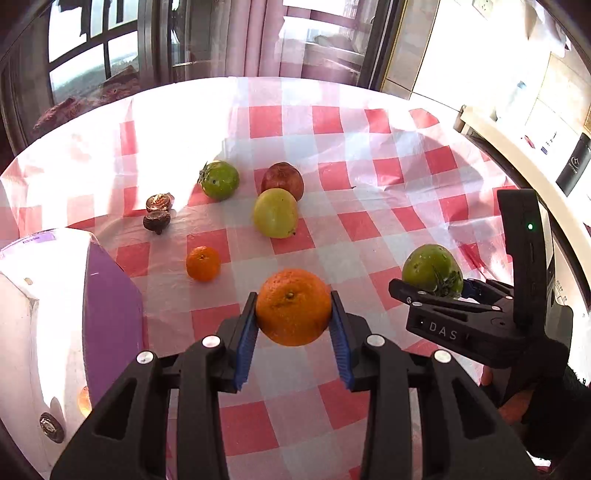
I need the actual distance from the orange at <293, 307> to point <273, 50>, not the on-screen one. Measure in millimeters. 623 mm
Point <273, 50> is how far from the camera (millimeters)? 430 mm
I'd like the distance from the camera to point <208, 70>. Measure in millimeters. 441 mm
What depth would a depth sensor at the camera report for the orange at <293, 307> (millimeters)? 98 mm
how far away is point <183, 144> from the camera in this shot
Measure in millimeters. 292 mm
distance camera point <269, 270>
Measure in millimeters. 267 mm
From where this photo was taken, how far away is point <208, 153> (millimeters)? 315 mm
